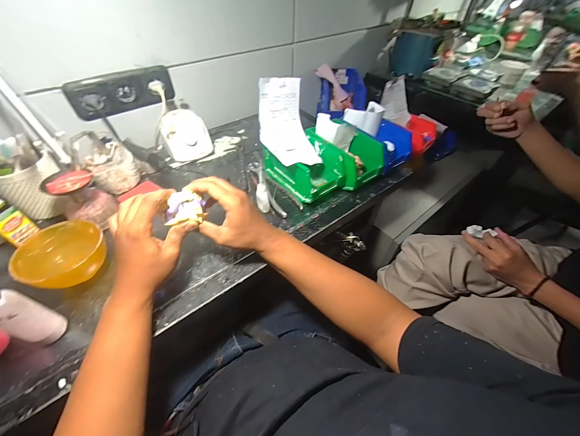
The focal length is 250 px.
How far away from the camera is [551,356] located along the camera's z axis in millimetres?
526

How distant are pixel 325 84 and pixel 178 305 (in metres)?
0.83

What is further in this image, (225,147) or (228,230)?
(225,147)

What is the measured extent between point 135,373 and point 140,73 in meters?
0.60

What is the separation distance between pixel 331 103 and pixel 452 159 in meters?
0.47

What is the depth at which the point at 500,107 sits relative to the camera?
568 millimetres

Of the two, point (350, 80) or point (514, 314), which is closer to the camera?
point (514, 314)

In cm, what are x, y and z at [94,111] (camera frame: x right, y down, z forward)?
(-43.1, -23.5, 54.4)

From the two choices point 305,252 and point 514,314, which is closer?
point 305,252

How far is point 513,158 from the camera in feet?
2.85

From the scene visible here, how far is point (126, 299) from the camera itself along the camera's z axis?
30.6 cm

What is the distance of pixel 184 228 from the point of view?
0.37 meters

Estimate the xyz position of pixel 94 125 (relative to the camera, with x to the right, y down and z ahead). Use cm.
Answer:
(-45.4, -21.3, 56.9)

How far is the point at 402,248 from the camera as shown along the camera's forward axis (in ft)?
2.13

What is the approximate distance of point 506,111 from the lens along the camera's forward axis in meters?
0.56

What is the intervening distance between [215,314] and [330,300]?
243 millimetres

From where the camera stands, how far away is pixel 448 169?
84.1 centimetres

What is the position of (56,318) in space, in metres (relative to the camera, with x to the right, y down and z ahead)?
(-0.312, 0.134, 0.329)

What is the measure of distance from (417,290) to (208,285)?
51.7cm

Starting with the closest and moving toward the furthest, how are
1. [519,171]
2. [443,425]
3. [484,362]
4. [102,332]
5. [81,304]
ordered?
1. [443,425]
2. [484,362]
3. [102,332]
4. [81,304]
5. [519,171]

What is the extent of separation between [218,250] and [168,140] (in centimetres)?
32.2

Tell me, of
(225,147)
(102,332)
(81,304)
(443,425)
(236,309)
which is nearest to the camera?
(443,425)

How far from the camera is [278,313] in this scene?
53.5cm
